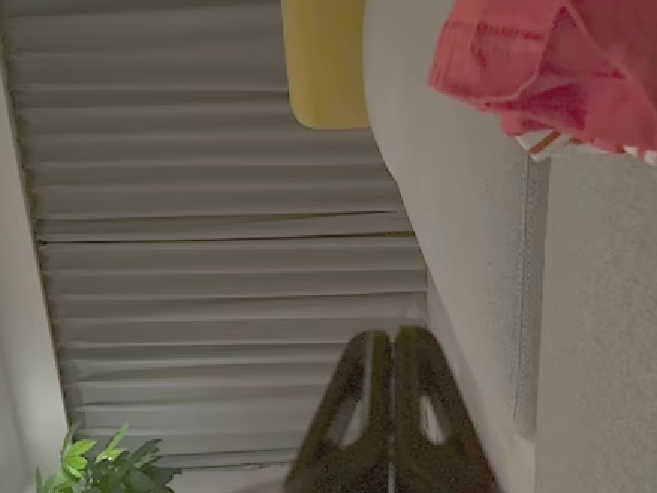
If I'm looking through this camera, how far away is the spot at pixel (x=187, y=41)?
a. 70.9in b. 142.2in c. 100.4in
b.

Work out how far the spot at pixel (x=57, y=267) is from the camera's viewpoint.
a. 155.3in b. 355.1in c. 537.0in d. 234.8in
a.

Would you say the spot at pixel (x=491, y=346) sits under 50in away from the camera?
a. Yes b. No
a.

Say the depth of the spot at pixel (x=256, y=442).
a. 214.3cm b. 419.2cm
b.

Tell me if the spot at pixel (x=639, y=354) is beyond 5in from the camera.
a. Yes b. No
a.

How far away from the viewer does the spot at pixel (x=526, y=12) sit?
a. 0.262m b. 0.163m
b.

